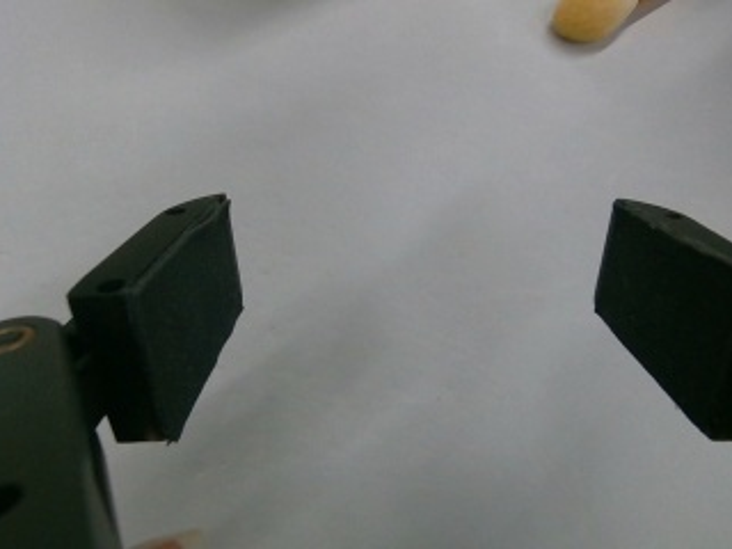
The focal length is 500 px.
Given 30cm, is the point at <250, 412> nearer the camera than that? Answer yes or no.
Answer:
yes
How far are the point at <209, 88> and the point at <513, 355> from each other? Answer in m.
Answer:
approximately 0.136m
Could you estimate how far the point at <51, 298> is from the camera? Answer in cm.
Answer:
approximately 14.2cm
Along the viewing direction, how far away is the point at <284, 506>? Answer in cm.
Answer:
approximately 12.5cm
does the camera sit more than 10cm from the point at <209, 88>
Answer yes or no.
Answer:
yes
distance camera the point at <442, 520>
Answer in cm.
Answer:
approximately 12.7cm
